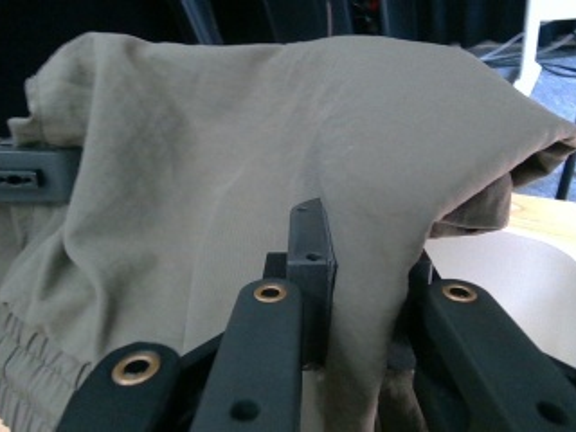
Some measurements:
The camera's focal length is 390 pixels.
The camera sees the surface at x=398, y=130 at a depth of 97 mm.
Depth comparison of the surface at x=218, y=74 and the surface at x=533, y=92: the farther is the surface at x=533, y=92.
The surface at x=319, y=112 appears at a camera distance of 143 mm.
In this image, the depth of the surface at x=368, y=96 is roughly 118 mm.
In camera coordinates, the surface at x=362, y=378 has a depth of 80 mm.
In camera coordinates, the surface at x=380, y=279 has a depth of 81 mm.
